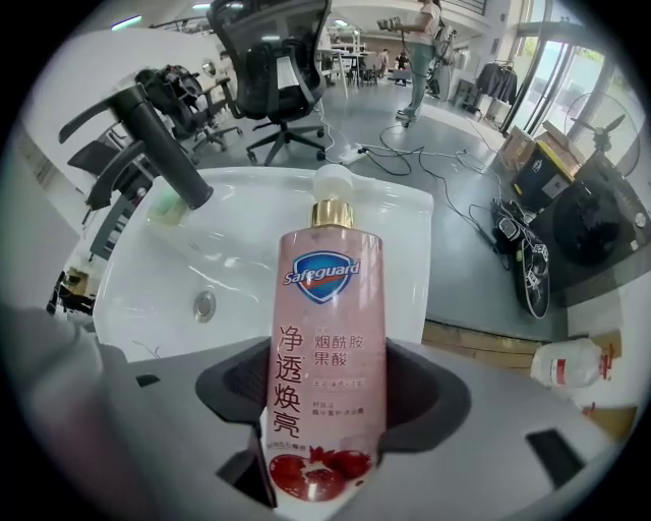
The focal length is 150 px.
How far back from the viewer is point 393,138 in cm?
112.6

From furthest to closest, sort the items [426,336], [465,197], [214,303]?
[465,197], [426,336], [214,303]

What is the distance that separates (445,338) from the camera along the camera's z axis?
599 millimetres

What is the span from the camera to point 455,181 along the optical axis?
35.67 inches

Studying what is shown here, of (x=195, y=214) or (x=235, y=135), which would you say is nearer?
(x=195, y=214)

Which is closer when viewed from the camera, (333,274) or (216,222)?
(333,274)

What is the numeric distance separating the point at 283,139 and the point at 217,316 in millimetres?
1232

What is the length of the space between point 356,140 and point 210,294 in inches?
58.41

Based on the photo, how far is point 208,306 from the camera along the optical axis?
0.25 metres

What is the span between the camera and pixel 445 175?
92.8 cm

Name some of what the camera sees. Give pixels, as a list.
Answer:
- pink soap bottle [322, 336]

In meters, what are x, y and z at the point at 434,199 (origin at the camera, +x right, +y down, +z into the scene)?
(0.669, -0.415, 0.836)

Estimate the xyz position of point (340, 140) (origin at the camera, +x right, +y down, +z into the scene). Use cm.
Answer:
(8.7, -106.1, 111.4)

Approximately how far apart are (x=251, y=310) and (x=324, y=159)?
1156mm

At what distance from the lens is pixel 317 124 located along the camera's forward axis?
1.27 metres

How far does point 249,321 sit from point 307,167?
1089mm

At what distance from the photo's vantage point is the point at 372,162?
0.97m

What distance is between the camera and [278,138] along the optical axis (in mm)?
911
